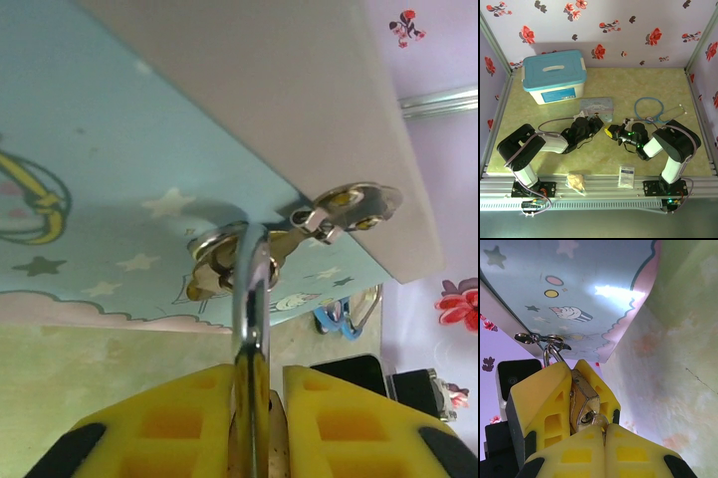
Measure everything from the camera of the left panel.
Input: Is the gap between the camera and the padlock at 253,299 smaller than 200 mm?
Output: Yes.
Input: Is the gap between the camera and pixel 450,140 smaller than 300 mm?
Output: No.
Input: Is the gap between the camera and pixel 468,181 smaller than 1000 mm?
Output: Yes.
Input: Is the gap between the camera and pixel 414,54 smaller than 500 mm?
Output: No.
Input: Is the gap between the camera and pixel 466,18 smaller than 300 mm?
Output: No.
Input: Is the gap between the camera and pixel 127,344 smaller than 100 mm?
Output: No.
Input: Could you work out the distance between pixel 19,383 and pixel 414,54 in mm? Tell me briefly.
Output: Straight-line distance, pixel 19,383 to pixel 414,54: 681 mm.
Input: Would you say pixel 119,367 lies more than 400 mm from where the camera is?
Output: No.
